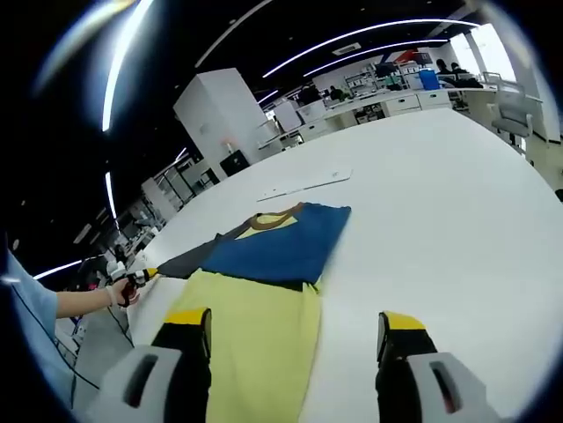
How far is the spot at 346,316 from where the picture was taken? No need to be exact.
approx. 6 in
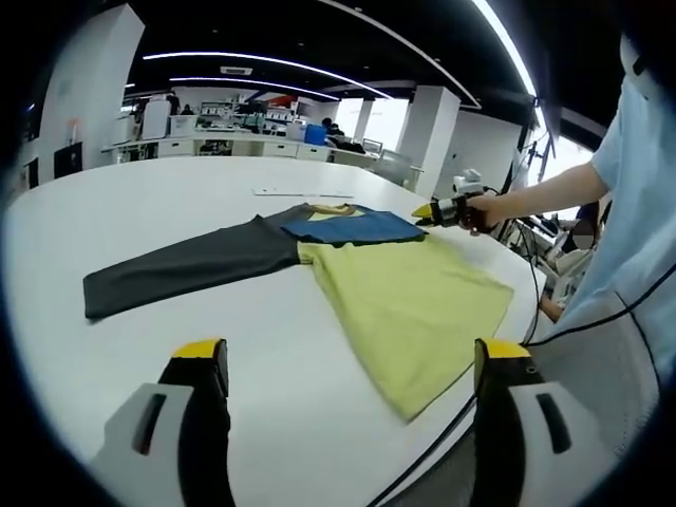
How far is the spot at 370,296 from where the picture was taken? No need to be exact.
approx. 10 in
